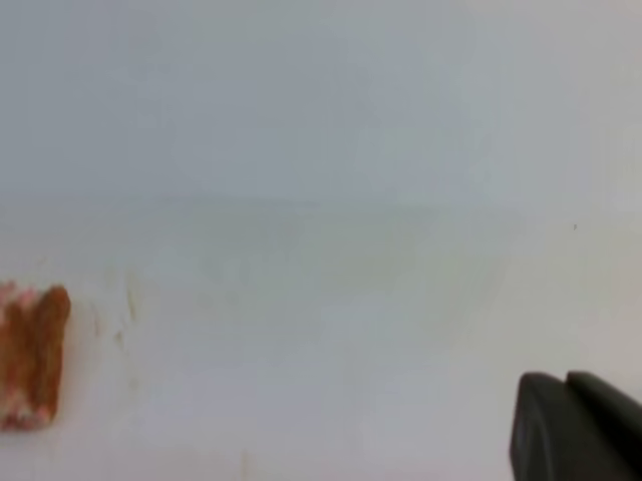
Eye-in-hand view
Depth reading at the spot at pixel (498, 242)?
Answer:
55.7 cm
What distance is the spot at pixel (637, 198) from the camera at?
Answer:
61.1 cm
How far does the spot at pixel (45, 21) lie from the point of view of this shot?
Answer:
53.8 cm
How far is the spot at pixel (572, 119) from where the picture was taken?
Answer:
57.1 cm
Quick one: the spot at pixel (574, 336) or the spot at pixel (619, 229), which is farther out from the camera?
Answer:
The spot at pixel (619, 229)
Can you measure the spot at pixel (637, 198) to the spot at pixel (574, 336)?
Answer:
23.7 cm
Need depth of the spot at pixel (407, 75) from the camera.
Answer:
55.3 cm
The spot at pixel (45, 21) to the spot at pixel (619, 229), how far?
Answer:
56.2 cm
